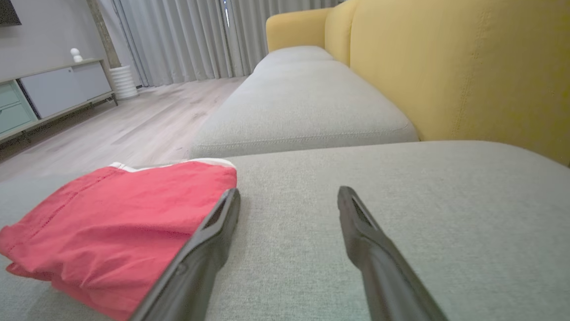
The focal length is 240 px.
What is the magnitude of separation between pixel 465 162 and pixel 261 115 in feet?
1.453

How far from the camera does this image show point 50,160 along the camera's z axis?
59.63 inches

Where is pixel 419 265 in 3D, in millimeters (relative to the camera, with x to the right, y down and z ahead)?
(105, 82, 184)

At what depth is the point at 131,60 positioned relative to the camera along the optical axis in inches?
135.23

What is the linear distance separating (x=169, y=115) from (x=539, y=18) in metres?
2.220

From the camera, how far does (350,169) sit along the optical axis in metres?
0.322

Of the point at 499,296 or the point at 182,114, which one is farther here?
the point at 182,114

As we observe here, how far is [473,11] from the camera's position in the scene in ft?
1.392

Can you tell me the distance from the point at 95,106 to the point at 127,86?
1.355 ft

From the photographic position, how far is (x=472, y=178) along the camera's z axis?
0.288 meters

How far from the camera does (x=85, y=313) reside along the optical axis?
0.172 meters

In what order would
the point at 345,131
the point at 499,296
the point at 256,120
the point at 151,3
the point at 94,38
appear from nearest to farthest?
the point at 499,296, the point at 345,131, the point at 256,120, the point at 94,38, the point at 151,3

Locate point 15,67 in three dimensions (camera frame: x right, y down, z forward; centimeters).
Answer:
(-226.1, -78.4, 198.0)

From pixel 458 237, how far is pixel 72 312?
12.62 inches

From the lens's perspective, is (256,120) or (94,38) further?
(94,38)

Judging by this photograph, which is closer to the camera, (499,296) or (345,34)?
(499,296)

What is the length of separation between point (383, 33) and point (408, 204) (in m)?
0.800

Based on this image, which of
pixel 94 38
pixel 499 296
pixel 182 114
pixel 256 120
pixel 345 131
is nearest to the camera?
pixel 499 296

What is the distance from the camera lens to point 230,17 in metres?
3.217

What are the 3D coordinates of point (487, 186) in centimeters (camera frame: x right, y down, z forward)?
(23.0, 3.0, 27.1)

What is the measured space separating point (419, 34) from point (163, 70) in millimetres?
3695

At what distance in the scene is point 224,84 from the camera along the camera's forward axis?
10.125 feet

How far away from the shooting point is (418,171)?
1.004 feet
